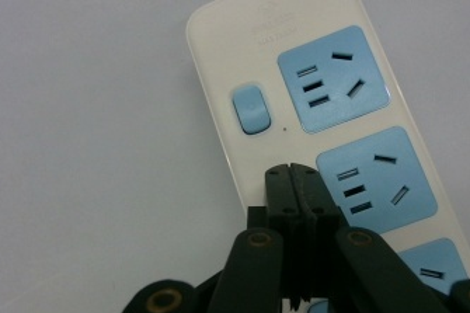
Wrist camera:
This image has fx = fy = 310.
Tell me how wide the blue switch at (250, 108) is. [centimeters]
About 1.2 centimeters
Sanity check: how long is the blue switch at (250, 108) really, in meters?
About 0.019 meters
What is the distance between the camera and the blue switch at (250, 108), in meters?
About 0.116 meters
